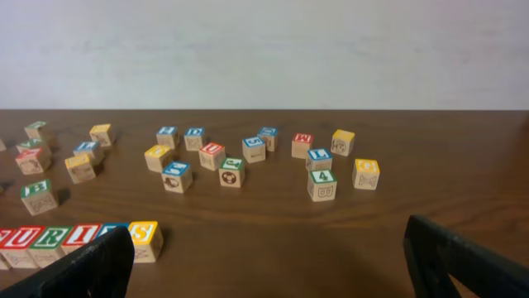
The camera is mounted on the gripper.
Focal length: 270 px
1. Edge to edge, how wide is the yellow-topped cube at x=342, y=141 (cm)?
My estimate is 3.4 cm.
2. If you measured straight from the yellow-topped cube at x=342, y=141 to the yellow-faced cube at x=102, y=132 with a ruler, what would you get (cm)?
The distance is about 42.1 cm.
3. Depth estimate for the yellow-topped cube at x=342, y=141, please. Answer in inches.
Around 17.3 in.
